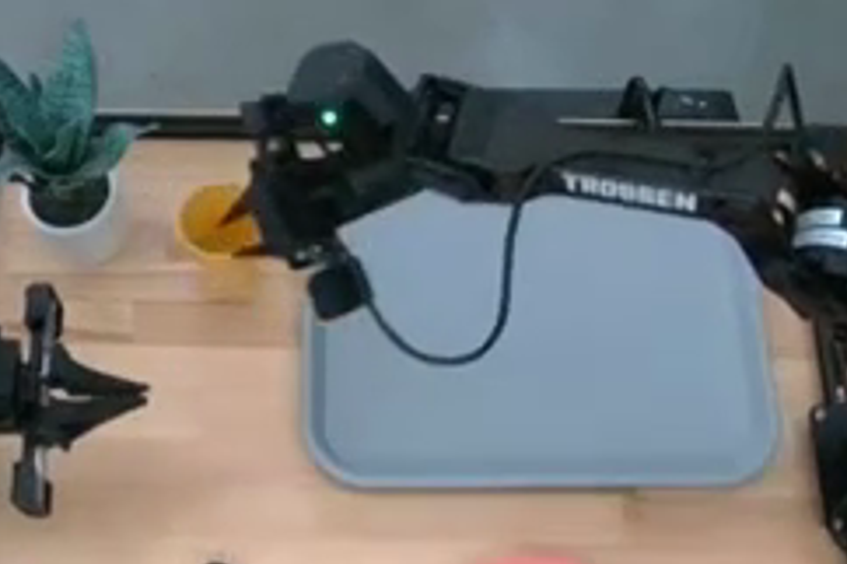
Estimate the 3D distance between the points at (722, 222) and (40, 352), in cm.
53.2
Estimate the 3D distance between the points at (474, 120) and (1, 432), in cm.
43.6
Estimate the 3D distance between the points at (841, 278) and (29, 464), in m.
0.59
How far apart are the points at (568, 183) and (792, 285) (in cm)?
16.2
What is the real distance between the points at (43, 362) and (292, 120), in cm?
27.6
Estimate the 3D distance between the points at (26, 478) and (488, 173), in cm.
40.8
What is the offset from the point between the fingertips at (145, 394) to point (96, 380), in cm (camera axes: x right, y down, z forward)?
-3.7, -1.2, -0.9
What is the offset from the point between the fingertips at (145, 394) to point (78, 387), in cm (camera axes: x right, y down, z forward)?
-5.4, -0.5, 0.1
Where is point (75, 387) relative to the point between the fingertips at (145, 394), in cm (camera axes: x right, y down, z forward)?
-5.7, -0.5, 0.2
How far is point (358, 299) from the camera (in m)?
0.88
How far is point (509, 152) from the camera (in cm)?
76.1
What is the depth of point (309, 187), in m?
0.83
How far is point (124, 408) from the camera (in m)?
0.88
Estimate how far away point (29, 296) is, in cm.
88.8
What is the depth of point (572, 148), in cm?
75.9
